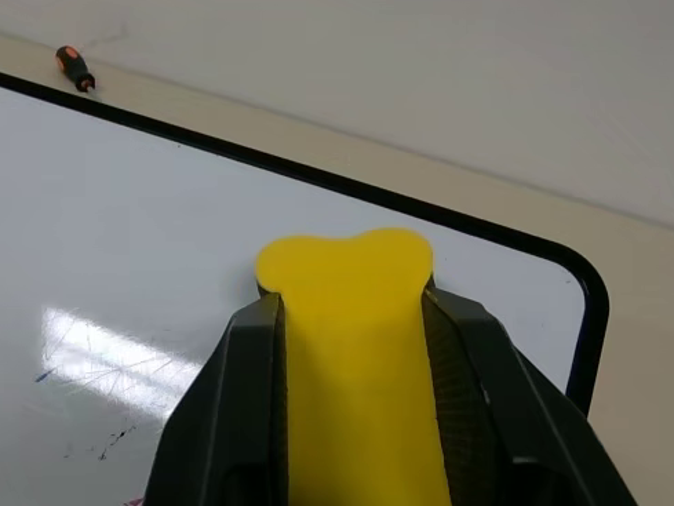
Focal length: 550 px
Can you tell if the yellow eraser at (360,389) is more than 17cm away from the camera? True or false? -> false
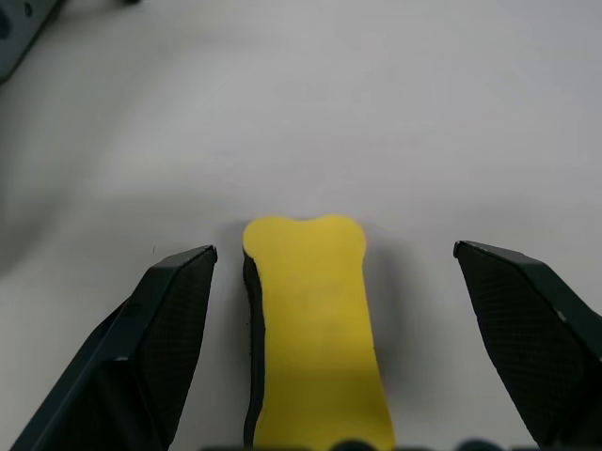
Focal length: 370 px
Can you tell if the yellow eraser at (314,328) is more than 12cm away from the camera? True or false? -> false
